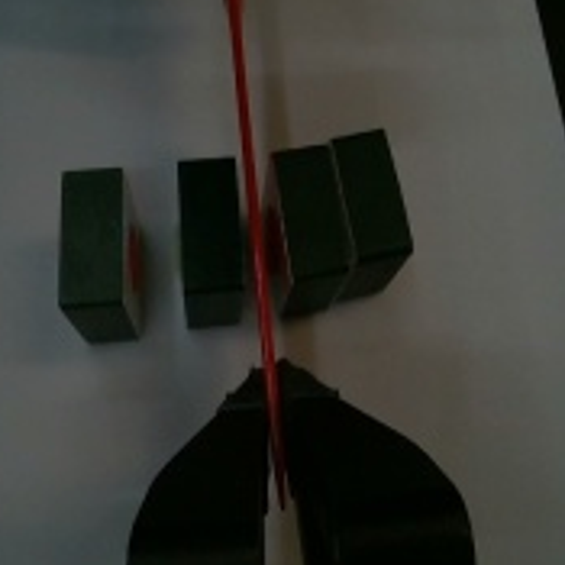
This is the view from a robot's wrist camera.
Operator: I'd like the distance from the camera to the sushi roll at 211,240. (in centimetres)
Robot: 14.3 centimetres
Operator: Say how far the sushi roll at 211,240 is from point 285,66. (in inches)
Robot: 3.5 inches
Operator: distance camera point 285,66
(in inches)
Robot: 8.1 inches
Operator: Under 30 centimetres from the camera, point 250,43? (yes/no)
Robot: Yes
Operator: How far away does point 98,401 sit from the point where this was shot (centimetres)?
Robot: 16.3 centimetres
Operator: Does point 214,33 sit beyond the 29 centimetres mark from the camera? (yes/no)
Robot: No
